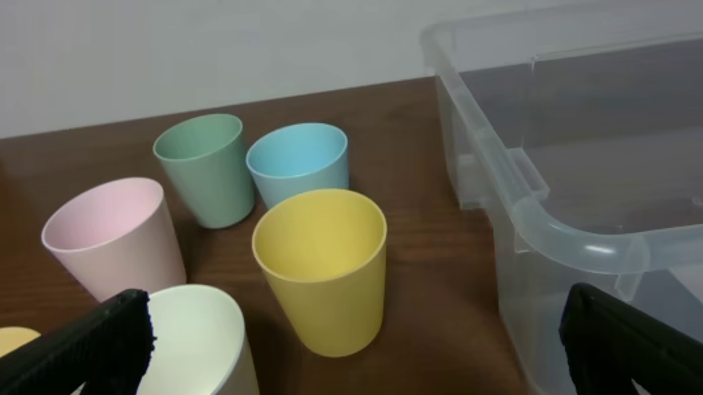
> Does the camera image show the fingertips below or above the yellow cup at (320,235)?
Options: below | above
below
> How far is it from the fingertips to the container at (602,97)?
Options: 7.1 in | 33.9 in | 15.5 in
15.5 in
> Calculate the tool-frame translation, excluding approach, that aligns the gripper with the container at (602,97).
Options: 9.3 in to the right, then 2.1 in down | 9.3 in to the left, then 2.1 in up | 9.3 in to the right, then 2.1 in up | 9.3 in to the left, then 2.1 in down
9.3 in to the right, then 2.1 in down
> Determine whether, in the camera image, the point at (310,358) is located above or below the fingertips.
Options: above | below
below
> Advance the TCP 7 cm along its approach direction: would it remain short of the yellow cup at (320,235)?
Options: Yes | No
Yes
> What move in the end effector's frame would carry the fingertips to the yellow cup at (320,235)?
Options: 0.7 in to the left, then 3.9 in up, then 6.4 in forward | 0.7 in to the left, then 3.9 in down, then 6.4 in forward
0.7 in to the left, then 3.9 in down, then 6.4 in forward
